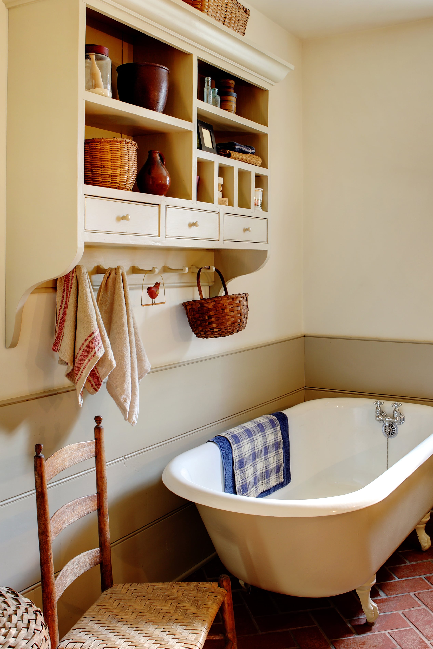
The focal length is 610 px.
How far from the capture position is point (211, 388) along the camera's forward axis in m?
2.92

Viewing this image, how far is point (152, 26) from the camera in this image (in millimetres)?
2040

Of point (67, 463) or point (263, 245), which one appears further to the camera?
point (263, 245)

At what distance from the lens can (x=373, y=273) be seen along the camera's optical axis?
11.8 feet

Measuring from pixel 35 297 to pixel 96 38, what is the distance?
3.09 ft

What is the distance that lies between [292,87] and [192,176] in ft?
5.63

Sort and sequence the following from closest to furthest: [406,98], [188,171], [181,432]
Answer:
[188,171], [181,432], [406,98]

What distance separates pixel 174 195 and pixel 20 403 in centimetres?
92

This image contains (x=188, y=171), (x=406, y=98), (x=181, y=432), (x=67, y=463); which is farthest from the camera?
(x=406, y=98)

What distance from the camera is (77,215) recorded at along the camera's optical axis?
5.84 feet

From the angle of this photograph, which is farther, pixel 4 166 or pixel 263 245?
pixel 263 245

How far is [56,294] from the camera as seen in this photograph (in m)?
2.06

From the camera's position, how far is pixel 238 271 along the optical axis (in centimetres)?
288

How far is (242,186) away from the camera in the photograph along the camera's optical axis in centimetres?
264

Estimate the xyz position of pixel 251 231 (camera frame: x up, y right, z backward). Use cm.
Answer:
(40, 15, -266)

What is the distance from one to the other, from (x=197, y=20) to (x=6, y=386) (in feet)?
4.58

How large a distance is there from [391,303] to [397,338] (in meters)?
0.21

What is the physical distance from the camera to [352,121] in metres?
3.59

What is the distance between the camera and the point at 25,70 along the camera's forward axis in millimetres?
1869

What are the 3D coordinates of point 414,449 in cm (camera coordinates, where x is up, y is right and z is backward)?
(-53, 83, -253)

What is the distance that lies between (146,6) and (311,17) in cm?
171

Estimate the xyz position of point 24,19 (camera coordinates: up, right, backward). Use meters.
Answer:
(0.91, -0.57, -1.86)

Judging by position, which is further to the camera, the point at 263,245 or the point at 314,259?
the point at 314,259
